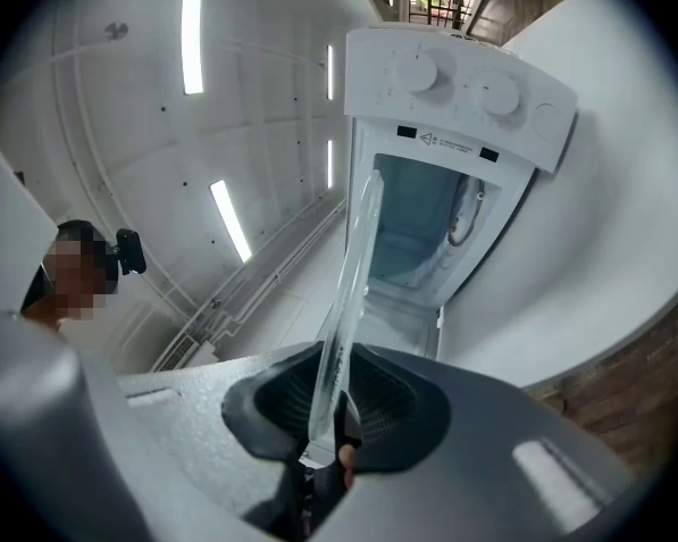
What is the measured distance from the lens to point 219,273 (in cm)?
272.1

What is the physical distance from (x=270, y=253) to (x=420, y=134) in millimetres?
3767

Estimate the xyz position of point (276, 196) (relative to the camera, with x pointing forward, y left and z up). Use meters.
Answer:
(3.474, 1.399, 1.663)

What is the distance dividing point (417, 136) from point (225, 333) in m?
2.99

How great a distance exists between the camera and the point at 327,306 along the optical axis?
3.18 metres

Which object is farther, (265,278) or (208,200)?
(265,278)

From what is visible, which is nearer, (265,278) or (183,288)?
(183,288)

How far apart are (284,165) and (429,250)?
396.4cm

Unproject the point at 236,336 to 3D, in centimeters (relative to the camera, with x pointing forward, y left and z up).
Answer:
(273.5, 183.5, -120.9)

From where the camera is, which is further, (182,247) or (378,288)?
(182,247)

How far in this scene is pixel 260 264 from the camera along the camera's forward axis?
333.9 cm

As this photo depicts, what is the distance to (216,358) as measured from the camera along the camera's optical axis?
7.188ft

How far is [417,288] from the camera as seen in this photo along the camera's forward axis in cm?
39.3

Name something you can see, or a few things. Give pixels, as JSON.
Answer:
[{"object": "knob panel", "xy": [458, 89]}]

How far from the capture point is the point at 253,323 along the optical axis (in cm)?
293.4

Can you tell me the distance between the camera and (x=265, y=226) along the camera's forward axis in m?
3.52

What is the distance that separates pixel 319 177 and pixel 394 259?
4.98 meters

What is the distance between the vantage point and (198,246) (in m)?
2.17
